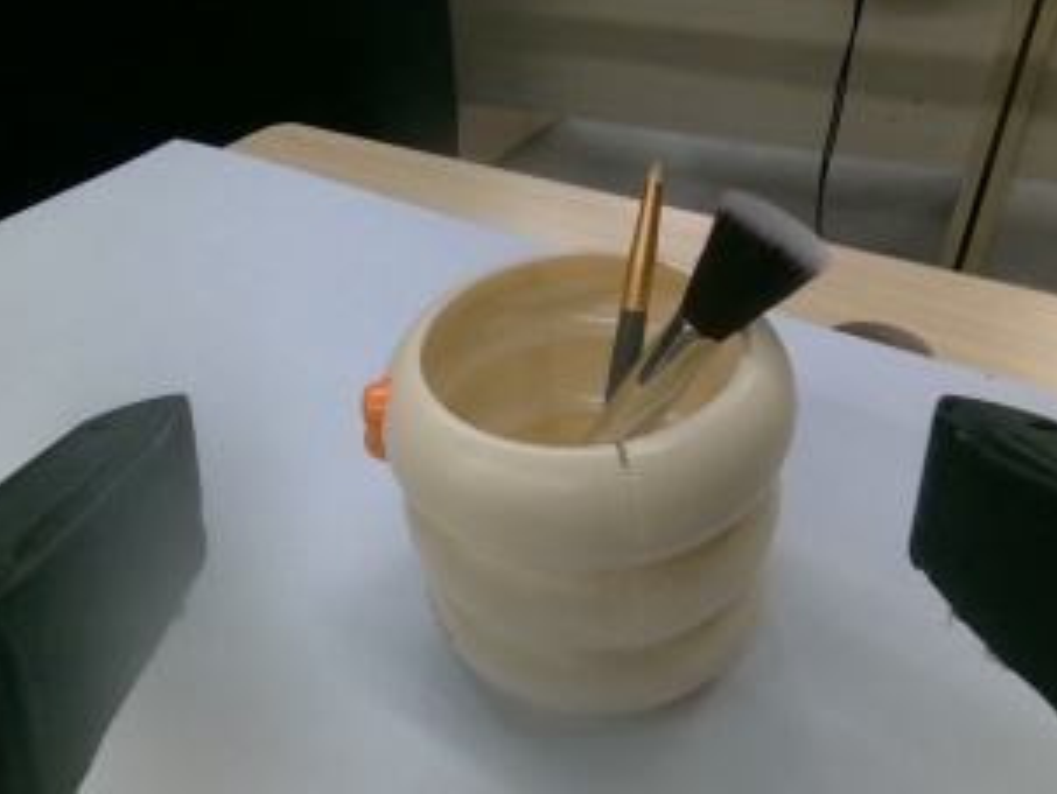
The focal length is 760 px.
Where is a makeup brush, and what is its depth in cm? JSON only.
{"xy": [764, 253], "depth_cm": 16.4}
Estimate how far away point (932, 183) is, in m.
1.504
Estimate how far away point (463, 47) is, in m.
1.732
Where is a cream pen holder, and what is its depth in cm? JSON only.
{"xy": [589, 543], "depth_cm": 15.9}
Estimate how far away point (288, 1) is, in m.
1.072
